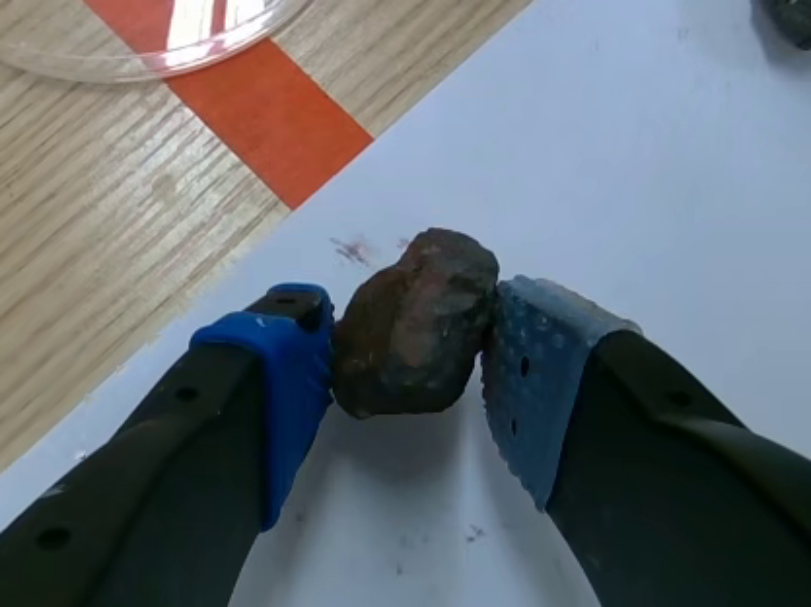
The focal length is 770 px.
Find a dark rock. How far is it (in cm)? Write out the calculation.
Position in the image: (409, 333)
Edge pixels: (377, 412), (451, 232)
Span in pixels = √((451 - 377)² + (412 - 232)²) = 195 px
Physical span ≈ 3.0 cm
Depth = focal length · physical span / span in pixels = 770 · 3.0 / 195 = 11.8 cm
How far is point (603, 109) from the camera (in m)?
0.139
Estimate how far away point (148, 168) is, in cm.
13.1
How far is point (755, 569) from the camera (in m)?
0.076
